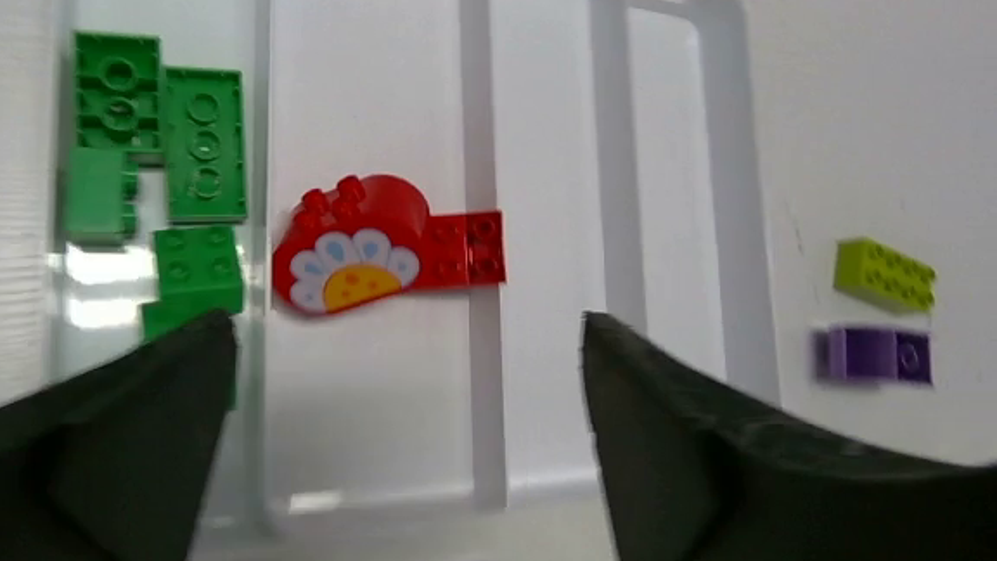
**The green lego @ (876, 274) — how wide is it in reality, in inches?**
about 1.3 inches

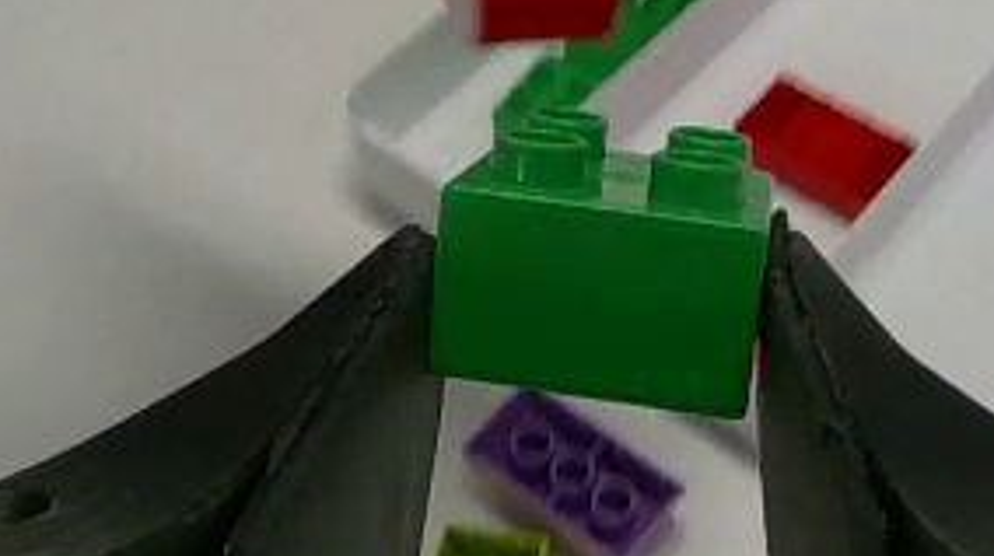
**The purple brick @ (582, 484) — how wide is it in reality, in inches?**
about 1.3 inches

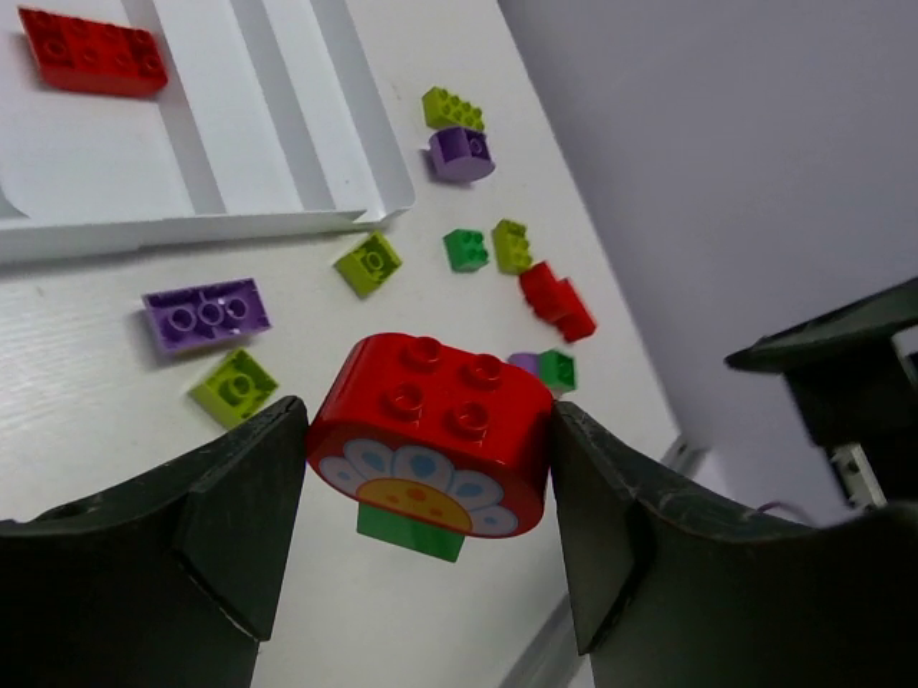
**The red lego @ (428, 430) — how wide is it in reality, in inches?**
about 2.2 inches

